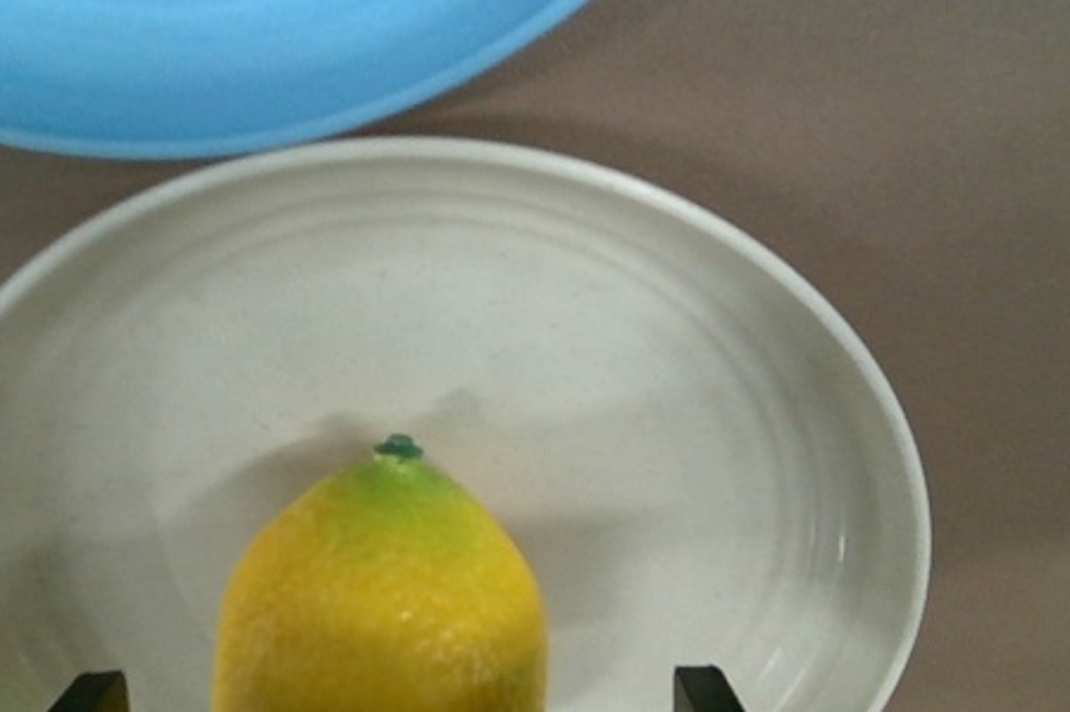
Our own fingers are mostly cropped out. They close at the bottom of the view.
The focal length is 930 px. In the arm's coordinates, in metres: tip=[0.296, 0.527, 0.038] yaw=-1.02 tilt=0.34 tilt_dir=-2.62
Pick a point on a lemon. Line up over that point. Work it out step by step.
Lemon: at (384, 689)
Where the gripper would land: (405, 682)
Error right in the image: about -0.002 m
Error up in the image: about 0.013 m
Image right, in the arm's axes = (cos(yaw), sin(yaw)) = (cos(-1.02), sin(-1.02)) = (0.523, -0.852)
Image up, in the arm's axes = (-sin(yaw), cos(yaw)) = (0.852, 0.523)
Move = error right * image right + error up * image up = -0.002 * (0.523, -0.852) + 0.013 * (0.852, 0.523) = (0.010, 0.009) m
Target = tip + move = (0.296, 0.527) + (0.010, 0.009) = (0.306, 0.536) m
Distance to move = sqrt(0.010^2 + 0.009^2) = 0.013 m
Lined up before the move (within 0.02 m)? 0.013 < 0.02, so yes
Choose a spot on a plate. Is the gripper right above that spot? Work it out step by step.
Plate: at (675, 367)
Where the gripper would land: (405, 682)
Error right in the image: about 0.049 m
Error up in the image: about 0.049 m
Image right, in the arm's axes = (cos(yaw), sin(yaw)) = (cos(-1.02), sin(-1.02)) = (0.523, -0.852)
Image up, in the arm's axes = (-sin(yaw), cos(yaw)) = (0.852, 0.523)
Move = error right * image right + error up * image up = 0.049 * (0.523, -0.852) + 0.049 * (0.852, 0.523) = (0.067, -0.016) m
Target = tip + move = (0.296, 0.527) + (0.067, -0.016) = (0.363, 0.511) m
Distance to move = sqrt(0.067^2 + (-0.016)^2) = 0.069 m
Lined up (within 0.02 m)? 0.069 >= 0.02, so no
